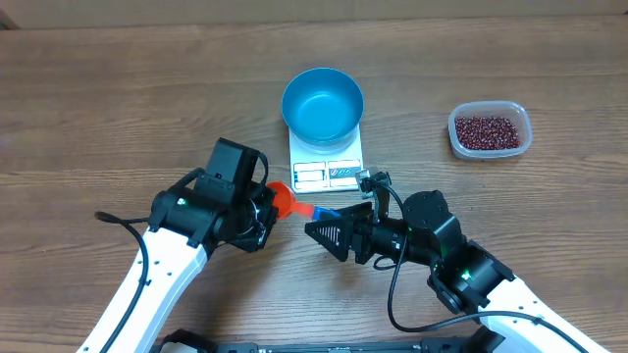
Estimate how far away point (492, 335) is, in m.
0.689
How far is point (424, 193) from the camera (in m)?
0.577
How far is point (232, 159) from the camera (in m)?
0.549
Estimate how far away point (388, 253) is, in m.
0.643
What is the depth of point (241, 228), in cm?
61.6
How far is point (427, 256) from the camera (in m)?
0.613
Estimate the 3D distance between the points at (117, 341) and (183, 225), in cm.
12.8
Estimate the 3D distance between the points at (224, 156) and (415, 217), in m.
0.249
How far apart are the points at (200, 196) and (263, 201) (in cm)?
16.5
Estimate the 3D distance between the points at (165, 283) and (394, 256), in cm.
32.7
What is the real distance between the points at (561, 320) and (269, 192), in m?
0.402
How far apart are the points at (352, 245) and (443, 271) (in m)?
0.129
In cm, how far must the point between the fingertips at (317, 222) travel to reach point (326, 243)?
5.6
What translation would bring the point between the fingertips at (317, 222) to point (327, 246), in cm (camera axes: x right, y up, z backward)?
1.4, -3.2, 4.8
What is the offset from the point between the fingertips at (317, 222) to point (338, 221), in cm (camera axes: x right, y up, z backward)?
2.9, 0.9, 7.3
